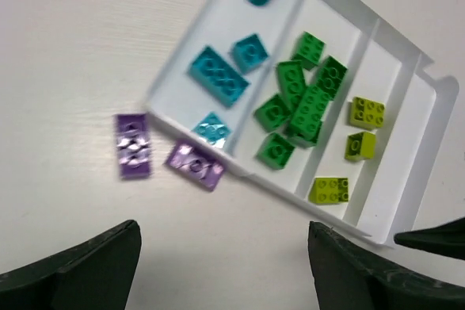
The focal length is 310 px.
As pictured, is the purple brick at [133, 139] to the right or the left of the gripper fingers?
left

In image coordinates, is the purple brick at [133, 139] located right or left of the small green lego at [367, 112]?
left

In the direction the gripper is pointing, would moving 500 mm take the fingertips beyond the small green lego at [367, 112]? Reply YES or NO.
YES

